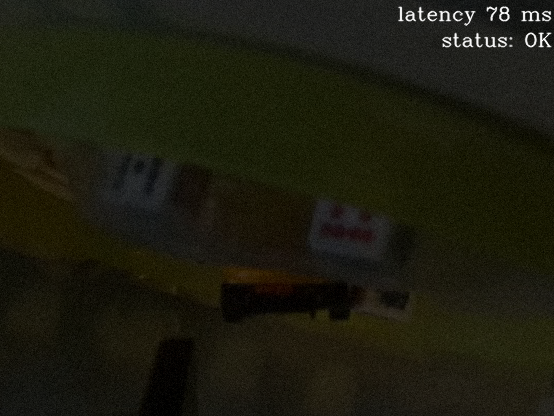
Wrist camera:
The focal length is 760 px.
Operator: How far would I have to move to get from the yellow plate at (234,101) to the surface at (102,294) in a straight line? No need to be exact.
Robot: 23 centimeters.
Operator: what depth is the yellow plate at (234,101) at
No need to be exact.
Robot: 11 centimeters.
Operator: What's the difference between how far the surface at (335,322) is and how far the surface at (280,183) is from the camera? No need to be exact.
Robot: 21 centimeters.
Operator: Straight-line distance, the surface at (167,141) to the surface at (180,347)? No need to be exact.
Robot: 5 centimeters.
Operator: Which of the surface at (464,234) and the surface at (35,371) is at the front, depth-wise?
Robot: The surface at (464,234).
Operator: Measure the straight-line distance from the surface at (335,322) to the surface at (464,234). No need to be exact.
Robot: 21 centimeters.
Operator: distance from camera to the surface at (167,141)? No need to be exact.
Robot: 11 centimeters.
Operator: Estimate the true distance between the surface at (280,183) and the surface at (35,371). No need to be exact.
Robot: 24 centimeters.
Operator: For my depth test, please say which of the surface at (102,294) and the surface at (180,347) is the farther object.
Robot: The surface at (102,294).
